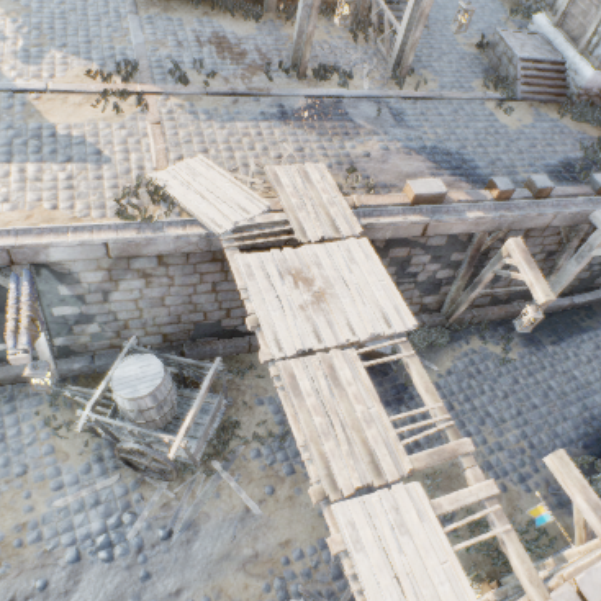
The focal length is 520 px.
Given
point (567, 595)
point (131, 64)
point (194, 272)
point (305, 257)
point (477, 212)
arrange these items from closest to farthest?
1. point (567, 595)
2. point (305, 257)
3. point (194, 272)
4. point (477, 212)
5. point (131, 64)

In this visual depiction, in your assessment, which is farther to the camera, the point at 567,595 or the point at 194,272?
the point at 194,272

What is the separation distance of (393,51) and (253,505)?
1148 cm

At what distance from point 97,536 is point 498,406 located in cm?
876

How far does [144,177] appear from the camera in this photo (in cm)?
969

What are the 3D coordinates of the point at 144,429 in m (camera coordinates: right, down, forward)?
(-2.50, 2.09, 8.32)

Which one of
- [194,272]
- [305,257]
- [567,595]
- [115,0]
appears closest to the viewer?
[567,595]

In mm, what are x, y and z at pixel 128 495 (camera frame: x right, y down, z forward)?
(-3097, 3518, 9290)

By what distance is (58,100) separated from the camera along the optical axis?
1062 centimetres

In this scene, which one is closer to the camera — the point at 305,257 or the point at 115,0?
the point at 305,257

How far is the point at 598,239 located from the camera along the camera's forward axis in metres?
11.5

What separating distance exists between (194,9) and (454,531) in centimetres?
1403

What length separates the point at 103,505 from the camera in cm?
911

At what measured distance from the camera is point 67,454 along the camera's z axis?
31.3 ft

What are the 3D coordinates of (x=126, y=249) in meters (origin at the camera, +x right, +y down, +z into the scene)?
(-2.91, -0.83, 8.79)

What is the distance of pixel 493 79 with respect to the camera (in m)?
14.8

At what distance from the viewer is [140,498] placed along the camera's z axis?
9.29 meters

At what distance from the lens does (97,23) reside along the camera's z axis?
1270 centimetres

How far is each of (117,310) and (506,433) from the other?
8680 mm

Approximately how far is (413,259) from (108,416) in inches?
271

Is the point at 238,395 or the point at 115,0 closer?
the point at 238,395

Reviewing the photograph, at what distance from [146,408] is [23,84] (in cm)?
710

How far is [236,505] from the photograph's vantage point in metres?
9.53
